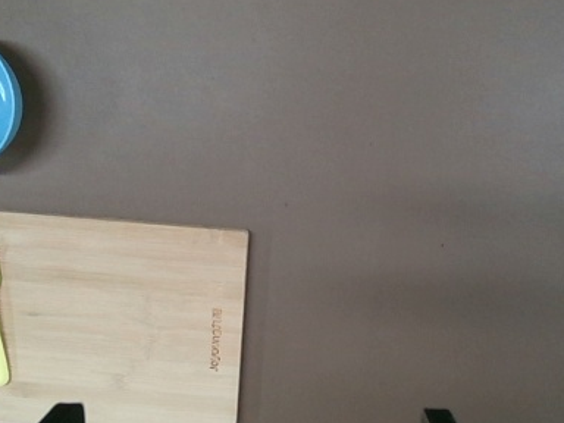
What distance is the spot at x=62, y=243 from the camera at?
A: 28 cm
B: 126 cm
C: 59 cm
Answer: C: 59 cm
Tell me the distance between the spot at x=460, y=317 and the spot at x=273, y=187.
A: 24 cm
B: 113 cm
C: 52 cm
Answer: A: 24 cm
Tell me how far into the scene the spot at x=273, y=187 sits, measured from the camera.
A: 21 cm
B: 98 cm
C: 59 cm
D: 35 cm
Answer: C: 59 cm
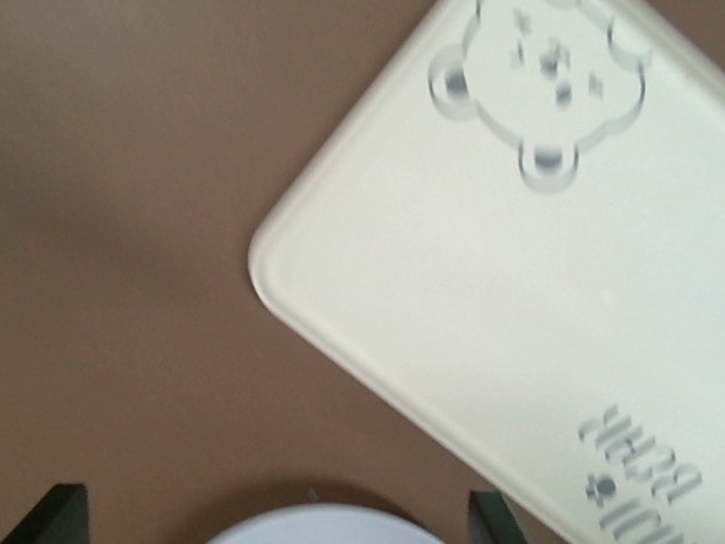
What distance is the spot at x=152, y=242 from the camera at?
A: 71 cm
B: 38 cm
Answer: B: 38 cm
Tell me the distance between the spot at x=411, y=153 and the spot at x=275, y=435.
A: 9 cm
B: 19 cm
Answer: B: 19 cm
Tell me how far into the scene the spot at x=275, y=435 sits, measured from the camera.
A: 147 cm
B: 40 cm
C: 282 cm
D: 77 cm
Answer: B: 40 cm
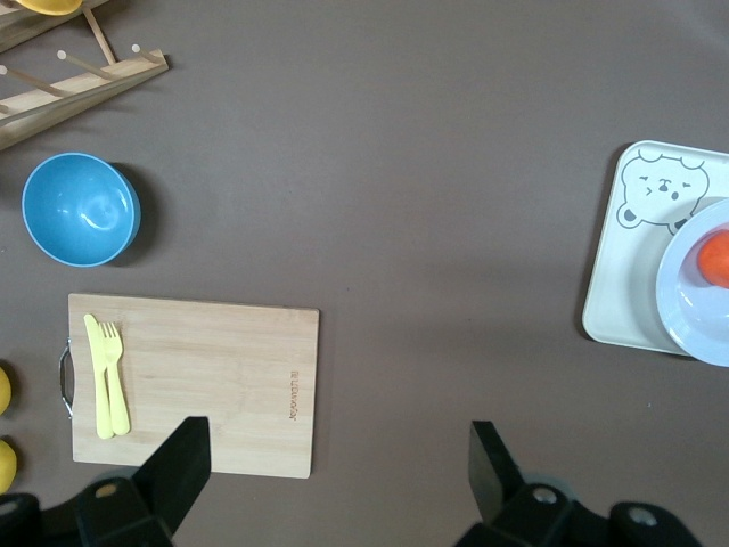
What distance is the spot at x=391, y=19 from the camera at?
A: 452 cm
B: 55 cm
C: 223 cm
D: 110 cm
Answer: B: 55 cm
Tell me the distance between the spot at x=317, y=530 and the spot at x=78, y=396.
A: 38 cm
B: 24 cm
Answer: A: 38 cm
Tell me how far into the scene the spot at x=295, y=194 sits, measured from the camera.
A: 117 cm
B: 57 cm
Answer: B: 57 cm
